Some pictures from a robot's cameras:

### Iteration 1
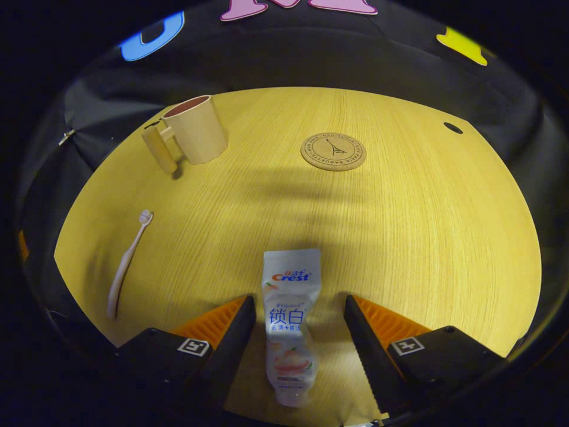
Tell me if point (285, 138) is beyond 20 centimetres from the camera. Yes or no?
yes

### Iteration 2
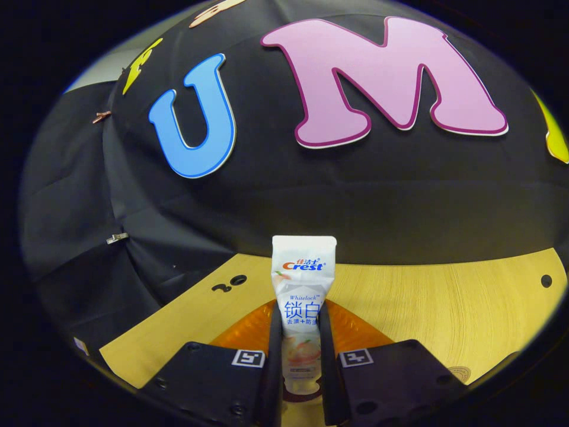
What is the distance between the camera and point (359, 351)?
5.6 centimetres
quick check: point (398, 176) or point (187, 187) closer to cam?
point (398, 176)
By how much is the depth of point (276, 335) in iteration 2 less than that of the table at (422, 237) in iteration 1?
7.7 centimetres

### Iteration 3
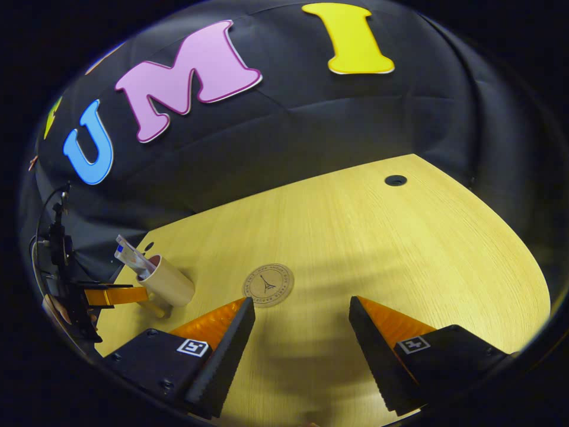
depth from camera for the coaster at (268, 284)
28.8 centimetres
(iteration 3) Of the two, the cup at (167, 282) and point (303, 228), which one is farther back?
point (303, 228)

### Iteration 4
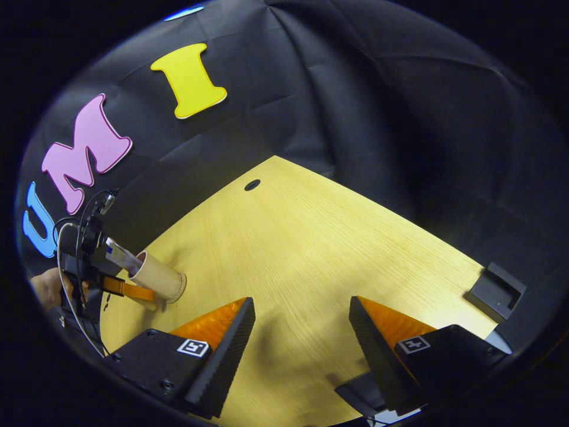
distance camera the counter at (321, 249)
26.7 centimetres
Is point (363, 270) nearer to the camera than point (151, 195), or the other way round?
point (363, 270)
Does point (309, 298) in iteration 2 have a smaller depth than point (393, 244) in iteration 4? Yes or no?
yes
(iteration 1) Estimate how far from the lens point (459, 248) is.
14.4 centimetres
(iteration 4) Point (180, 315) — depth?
27.7 centimetres
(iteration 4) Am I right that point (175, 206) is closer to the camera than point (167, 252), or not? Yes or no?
no
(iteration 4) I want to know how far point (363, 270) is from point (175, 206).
63.1 centimetres
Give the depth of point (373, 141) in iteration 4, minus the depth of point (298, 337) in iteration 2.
36.6 centimetres
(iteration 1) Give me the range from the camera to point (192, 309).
15.0 centimetres
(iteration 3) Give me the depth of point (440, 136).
39.2 centimetres
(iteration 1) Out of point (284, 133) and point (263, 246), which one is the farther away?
point (284, 133)
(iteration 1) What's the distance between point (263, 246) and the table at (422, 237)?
16.7 centimetres
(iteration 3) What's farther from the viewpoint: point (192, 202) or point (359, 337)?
point (192, 202)
